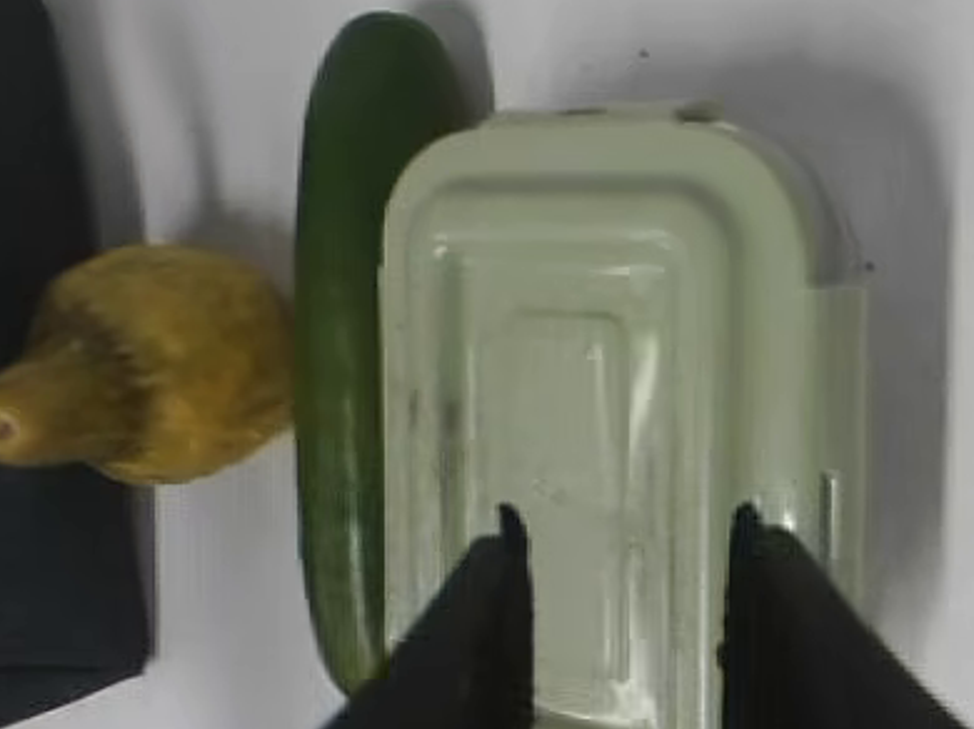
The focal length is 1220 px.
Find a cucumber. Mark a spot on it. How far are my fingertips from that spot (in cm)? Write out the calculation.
Where the fingertips would meet: at (623, 611), depth ≈ 12.1 cm
Cucumber: at (388, 98), depth ≈ 29.2 cm
Forward = object depth - fingertip depth = 29.2 - 12.1 = 17.1 cm
Right of the fingertips ≈ -5.7 cm
Down from the fingertips ≈ -8.6 cm
Straight-line distance = √(forward² + right² + down²) = √(17.1² + (-5.7)² + (-8.6)²) = 20.0 cm
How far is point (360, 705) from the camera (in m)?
0.086
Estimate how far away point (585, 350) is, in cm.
23.1
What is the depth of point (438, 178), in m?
0.249
